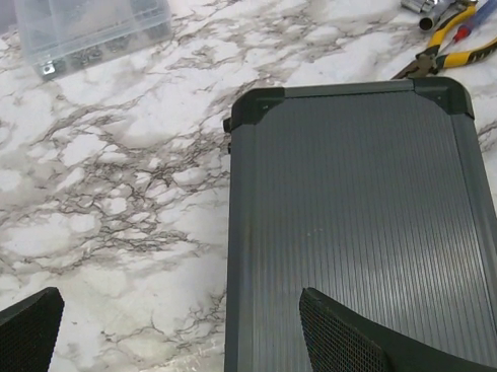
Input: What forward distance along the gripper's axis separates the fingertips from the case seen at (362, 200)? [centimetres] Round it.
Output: 15 centimetres
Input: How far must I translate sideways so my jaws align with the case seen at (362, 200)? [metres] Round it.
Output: right: 0.14 metres
